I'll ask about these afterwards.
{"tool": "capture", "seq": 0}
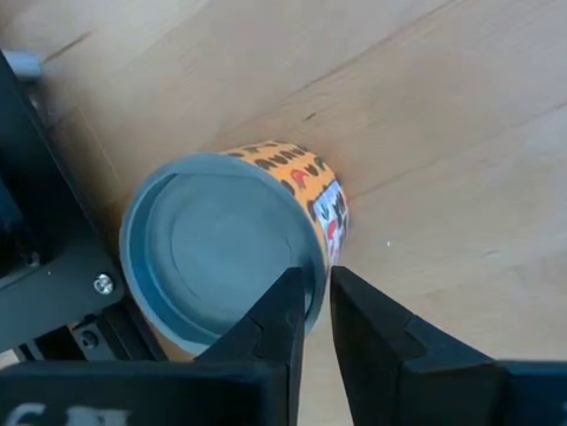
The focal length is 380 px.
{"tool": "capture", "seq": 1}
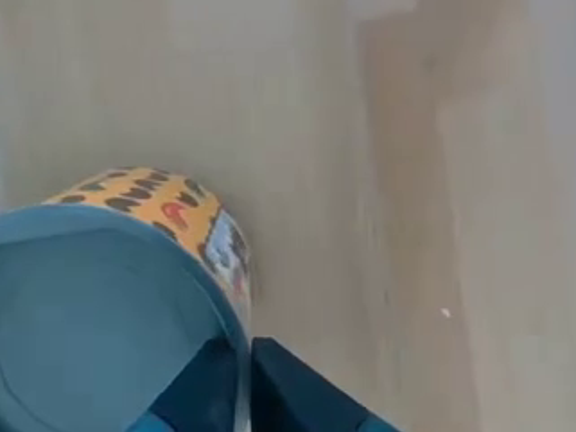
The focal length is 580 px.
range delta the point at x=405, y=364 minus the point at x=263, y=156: 146 mm
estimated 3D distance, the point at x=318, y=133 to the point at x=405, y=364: 184 mm
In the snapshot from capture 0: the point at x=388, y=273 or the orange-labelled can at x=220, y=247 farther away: the point at x=388, y=273
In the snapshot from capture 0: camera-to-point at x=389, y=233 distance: 158 mm
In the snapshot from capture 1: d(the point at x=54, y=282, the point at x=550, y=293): 255 mm
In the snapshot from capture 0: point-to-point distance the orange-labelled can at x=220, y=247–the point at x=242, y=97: 73 mm
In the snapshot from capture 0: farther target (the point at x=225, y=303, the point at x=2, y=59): the point at x=2, y=59
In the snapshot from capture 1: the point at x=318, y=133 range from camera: 160 mm
